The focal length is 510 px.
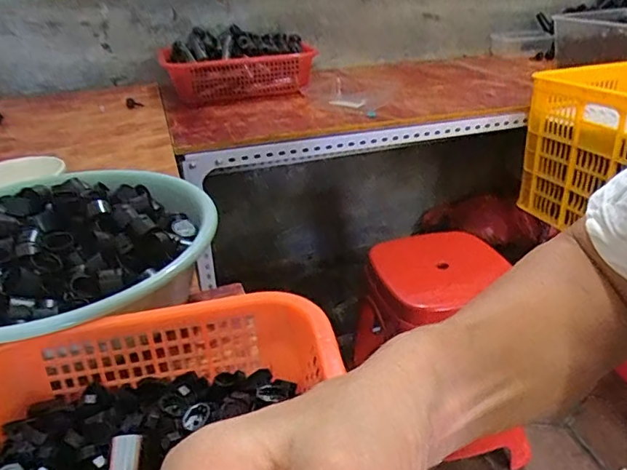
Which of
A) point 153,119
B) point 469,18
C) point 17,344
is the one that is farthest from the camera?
point 469,18

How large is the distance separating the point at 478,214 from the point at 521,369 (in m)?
1.702

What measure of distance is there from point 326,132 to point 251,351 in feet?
2.325

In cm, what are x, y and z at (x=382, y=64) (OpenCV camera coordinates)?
(20.5, -50.2, 151.1)

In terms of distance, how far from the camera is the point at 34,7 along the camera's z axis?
1.240 m

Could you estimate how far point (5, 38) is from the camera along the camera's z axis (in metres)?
1.291

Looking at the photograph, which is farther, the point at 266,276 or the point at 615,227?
the point at 266,276

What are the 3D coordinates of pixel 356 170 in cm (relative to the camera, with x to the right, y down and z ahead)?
(14.5, -21.9, 174.4)

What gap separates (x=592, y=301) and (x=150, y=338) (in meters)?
0.290

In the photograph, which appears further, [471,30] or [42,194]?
[471,30]

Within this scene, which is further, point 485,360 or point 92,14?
point 92,14

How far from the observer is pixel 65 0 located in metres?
1.257

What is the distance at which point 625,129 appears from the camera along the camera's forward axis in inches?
34.96

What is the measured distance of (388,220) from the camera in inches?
74.06

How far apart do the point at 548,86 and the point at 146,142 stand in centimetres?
80.2

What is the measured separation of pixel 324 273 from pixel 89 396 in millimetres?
1541

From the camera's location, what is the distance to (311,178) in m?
1.671

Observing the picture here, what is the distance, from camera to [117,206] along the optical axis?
484 mm

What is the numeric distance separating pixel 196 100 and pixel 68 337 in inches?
37.05

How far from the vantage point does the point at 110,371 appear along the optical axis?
0.374 m

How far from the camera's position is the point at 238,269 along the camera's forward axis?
5.724 ft

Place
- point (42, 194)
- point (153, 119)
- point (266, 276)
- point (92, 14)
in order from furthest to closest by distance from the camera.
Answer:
point (266, 276) > point (92, 14) > point (153, 119) > point (42, 194)

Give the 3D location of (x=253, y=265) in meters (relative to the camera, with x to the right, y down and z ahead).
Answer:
(-0.206, 0.104, 1.764)
